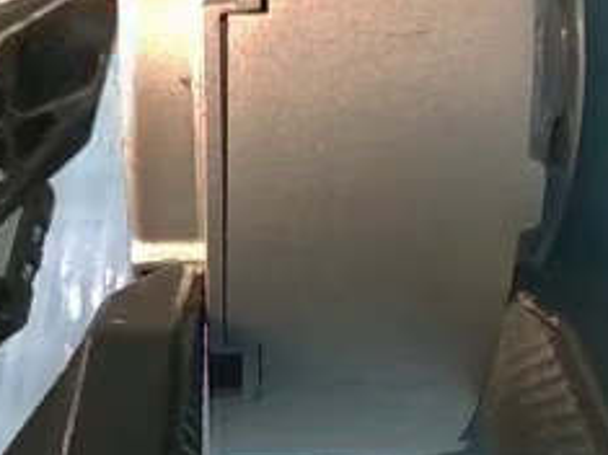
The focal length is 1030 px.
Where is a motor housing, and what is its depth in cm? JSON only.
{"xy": [373, 24], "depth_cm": 8.1}
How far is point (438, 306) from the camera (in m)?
0.086
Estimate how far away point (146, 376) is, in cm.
7.4
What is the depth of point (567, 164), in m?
0.096
